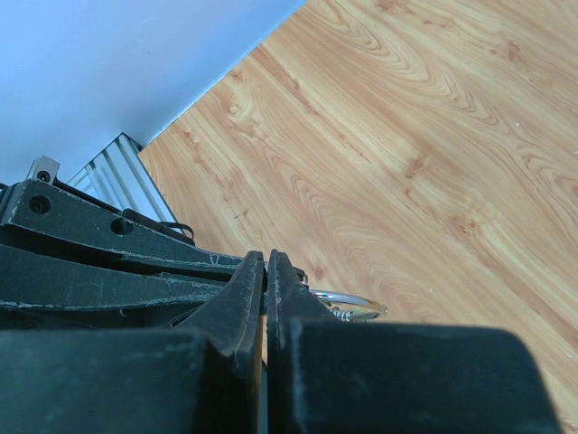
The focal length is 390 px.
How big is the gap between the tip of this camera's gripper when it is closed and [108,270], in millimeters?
57

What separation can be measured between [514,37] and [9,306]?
1.864ft

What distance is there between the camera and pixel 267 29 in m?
0.659

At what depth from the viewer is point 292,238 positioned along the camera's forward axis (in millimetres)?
492

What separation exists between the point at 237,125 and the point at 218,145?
0.042 m

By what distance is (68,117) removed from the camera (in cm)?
57.1

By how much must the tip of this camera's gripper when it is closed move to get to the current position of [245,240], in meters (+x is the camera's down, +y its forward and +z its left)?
(0.013, 0.364, 0.044)

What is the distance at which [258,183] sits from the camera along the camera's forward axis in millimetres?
532

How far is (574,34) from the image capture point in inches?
18.10

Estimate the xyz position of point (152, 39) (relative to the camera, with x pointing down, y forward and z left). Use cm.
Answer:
(-26.3, 55.9, 20.3)

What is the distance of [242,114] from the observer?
57.7 centimetres

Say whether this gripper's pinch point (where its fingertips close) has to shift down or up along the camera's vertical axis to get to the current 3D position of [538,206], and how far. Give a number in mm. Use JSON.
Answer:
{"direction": "up", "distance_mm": 28}

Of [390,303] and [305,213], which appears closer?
[390,303]

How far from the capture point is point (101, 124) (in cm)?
61.4

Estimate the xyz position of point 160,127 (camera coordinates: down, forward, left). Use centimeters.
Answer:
(-16.3, 68.5, 23.3)

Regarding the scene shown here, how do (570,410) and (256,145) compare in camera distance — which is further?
(256,145)

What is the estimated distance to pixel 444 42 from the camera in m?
0.509

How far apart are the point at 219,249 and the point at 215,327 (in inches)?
17.76

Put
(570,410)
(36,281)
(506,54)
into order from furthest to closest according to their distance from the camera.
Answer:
1. (506,54)
2. (570,410)
3. (36,281)

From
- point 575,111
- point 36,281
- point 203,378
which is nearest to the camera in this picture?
point 203,378

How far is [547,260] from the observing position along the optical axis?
40.0 cm

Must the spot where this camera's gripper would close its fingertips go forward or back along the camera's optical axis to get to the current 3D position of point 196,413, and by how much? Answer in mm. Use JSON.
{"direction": "back", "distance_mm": 115}

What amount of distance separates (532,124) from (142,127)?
575 mm

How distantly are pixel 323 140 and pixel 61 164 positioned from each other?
438mm

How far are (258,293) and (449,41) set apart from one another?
520 millimetres

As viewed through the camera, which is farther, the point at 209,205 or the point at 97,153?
the point at 97,153

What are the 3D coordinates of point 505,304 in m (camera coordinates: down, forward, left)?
(0.087, 0.400, -0.216)
